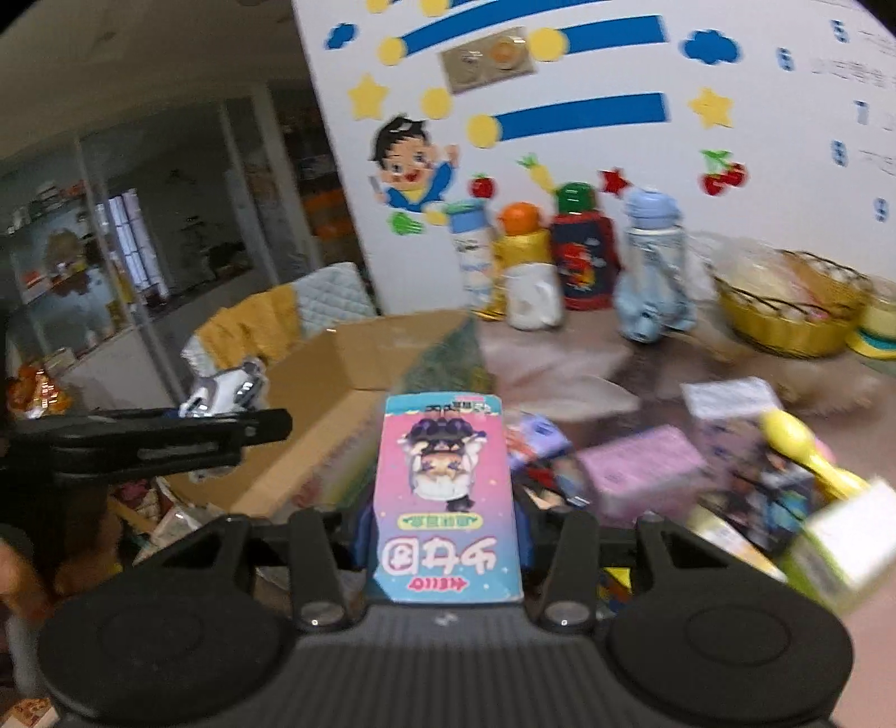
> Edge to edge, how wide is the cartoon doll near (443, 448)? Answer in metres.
0.021 meters
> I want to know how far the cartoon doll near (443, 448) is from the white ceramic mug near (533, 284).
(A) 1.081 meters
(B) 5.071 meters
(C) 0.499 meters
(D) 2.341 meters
C
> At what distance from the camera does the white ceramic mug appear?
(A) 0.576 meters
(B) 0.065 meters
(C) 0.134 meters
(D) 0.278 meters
A
